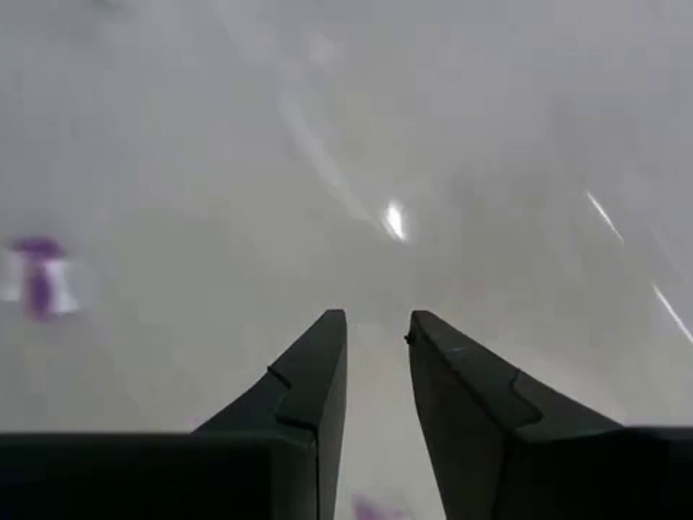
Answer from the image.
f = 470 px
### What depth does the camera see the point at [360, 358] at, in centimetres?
It's 17.7 cm away.

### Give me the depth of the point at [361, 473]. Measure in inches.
Close to 7.1 in.

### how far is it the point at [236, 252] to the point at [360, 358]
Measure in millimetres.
Somewhere around 65 mm.

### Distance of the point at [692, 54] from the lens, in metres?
I'd say 0.138 m.

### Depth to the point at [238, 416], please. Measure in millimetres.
Around 61 mm.

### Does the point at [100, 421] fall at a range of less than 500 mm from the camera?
yep

